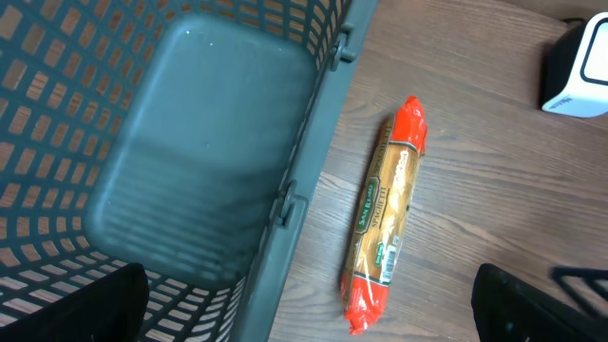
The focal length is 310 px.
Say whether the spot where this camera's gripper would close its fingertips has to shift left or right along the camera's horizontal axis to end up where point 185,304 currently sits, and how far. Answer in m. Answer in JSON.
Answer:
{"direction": "left", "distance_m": 0.131}

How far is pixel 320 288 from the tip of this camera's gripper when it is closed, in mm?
359

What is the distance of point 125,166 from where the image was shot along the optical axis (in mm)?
419

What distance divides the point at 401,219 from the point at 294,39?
0.939ft

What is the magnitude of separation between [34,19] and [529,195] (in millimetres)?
633

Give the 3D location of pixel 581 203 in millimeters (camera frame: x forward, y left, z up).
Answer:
(463, -419, -48)

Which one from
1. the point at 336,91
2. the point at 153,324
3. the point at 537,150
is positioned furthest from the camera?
the point at 537,150

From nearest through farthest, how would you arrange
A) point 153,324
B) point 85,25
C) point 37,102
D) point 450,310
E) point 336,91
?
1. point 336,91
2. point 153,324
3. point 37,102
4. point 85,25
5. point 450,310

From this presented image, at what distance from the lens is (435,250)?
0.444m

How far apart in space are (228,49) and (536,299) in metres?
0.459

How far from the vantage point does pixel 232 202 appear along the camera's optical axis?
0.419 m

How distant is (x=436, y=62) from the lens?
48.5 centimetres

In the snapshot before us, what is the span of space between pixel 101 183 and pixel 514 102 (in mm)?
618

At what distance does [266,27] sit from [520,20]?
0.416 meters

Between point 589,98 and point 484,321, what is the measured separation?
507 millimetres

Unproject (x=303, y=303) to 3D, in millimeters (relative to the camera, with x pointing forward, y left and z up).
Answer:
(426, 3, -182)

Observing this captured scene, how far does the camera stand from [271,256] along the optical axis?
162mm

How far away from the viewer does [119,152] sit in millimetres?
417

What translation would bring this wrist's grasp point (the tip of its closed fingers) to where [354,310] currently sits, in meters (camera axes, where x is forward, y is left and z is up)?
(0.282, -0.061, -0.135)

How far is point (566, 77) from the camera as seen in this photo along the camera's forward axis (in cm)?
43.0

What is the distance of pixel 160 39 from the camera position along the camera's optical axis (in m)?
0.427

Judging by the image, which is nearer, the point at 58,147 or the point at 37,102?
the point at 37,102

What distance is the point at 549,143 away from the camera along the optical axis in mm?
474

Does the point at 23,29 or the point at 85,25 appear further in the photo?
the point at 85,25

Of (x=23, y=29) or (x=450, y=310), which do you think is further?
(x=450, y=310)

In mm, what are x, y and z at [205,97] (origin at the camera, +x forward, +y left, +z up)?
(435, 142, 106)

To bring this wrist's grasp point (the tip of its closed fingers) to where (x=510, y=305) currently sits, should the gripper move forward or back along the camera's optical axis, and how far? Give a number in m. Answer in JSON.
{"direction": "back", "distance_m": 0.020}
